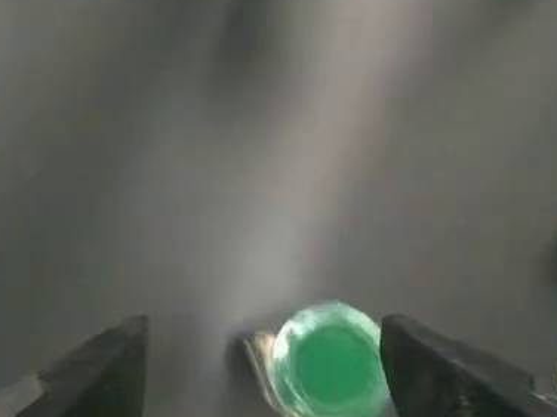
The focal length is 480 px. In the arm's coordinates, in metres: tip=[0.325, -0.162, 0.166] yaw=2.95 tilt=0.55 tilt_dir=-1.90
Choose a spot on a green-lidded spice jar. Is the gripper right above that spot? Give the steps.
Green-lidded spice jar: pixel (316, 358)
Where the gripper would land: (217, 341)
Error right in the image ≈ 0.028 m
Error up in the image ≈ -0.007 m
Image right, in the arm's axes = (cos(yaw), sin(yaw)) = (cos(2.95), sin(2.95)) = (-0.982, 0.190)
Image up, in the arm's axes = (-sin(yaw), cos(yaw)) = (-0.190, -0.982)
Move = error right × image right + error up × image up = 0.028 × (-0.982, 0.190) + (-0.007) × (-0.190, -0.982) = (-0.026, 0.012) m
New position = tip + move = (0.325, -0.162) + (-0.026, 0.012) = (0.299, -0.150) m
Distance to move = √((-0.026)² + 0.012²) = 0.029 m
Lined up (within 0.02 m)? 0.029 ≥ 0.02, so no
